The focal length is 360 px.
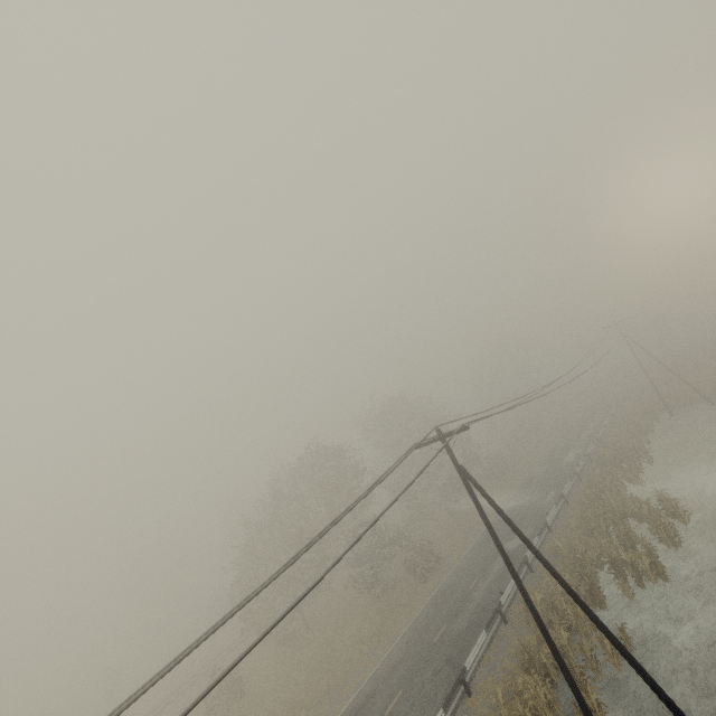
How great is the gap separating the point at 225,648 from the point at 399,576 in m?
21.9

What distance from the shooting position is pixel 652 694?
1385 cm

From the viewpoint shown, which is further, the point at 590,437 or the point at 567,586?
the point at 590,437

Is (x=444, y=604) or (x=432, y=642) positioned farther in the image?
(x=444, y=604)

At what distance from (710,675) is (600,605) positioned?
5.48m

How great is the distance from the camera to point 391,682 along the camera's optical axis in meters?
20.8

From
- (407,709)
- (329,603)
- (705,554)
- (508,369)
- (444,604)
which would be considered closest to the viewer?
(407,709)

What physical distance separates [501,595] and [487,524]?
14.3 metres

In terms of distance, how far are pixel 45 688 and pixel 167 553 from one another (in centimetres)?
2964

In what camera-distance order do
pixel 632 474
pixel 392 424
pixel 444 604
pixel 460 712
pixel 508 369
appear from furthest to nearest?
pixel 508 369 > pixel 392 424 > pixel 632 474 > pixel 444 604 > pixel 460 712

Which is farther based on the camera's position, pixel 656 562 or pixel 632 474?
pixel 632 474

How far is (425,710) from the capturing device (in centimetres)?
1767

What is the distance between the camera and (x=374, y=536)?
112 feet

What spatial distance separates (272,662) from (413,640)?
14826 mm
